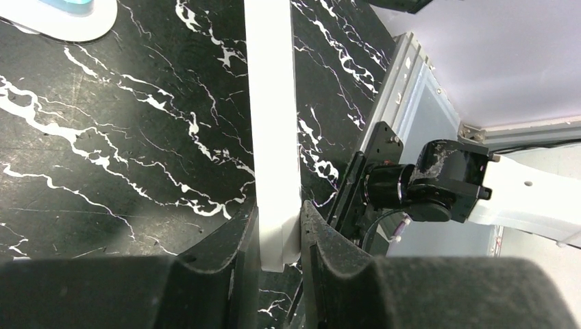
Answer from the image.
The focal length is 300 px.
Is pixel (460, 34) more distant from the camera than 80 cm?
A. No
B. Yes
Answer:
A
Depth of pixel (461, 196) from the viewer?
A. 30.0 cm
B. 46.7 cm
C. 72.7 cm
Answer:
A
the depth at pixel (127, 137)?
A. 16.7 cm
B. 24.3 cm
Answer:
B
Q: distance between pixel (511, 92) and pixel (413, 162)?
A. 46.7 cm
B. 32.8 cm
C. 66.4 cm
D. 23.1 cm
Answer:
D
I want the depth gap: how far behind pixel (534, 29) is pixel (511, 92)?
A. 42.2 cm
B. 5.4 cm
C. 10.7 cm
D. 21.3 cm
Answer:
C
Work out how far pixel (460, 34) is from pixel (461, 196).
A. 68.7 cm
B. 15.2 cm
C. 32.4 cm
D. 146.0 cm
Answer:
C
